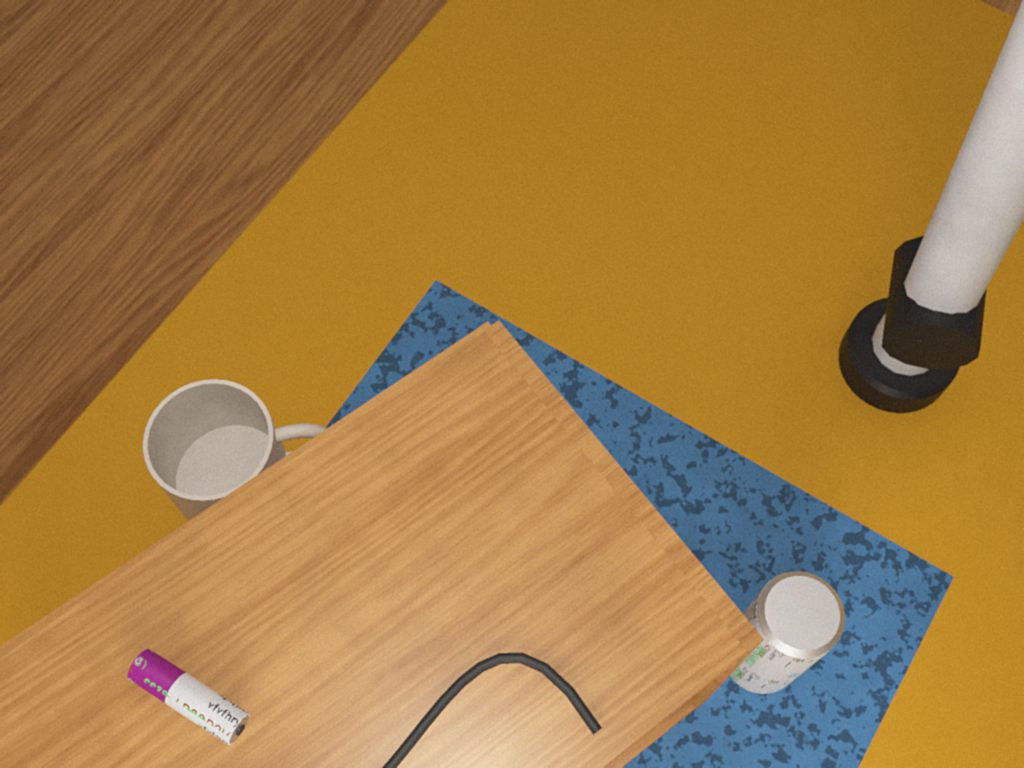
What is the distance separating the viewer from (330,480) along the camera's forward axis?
696 mm

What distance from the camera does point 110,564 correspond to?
0.885 m

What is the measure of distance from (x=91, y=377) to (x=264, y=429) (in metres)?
1.104

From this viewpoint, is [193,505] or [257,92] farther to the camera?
[257,92]

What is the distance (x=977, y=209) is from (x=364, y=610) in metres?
0.417

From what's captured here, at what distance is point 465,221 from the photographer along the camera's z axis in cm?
100.0

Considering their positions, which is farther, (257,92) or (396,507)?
(257,92)

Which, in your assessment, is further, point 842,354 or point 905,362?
point 842,354

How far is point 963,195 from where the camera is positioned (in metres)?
0.713

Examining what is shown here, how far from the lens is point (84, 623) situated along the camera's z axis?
663 mm

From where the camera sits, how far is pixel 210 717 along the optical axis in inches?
24.65

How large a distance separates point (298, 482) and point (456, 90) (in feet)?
1.560

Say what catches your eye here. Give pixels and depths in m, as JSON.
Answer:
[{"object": "battery", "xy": [188, 696], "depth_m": 0.630}, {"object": "can", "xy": [790, 630], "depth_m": 0.734}]

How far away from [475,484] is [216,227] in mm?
1435

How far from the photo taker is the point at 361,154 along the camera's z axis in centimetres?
102.5

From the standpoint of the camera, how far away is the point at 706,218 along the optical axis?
39.50 inches

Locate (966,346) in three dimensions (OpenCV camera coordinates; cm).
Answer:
(30.7, -2.5, 83.1)

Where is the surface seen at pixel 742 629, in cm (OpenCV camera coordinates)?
(12.4, 13.2, 66.4)
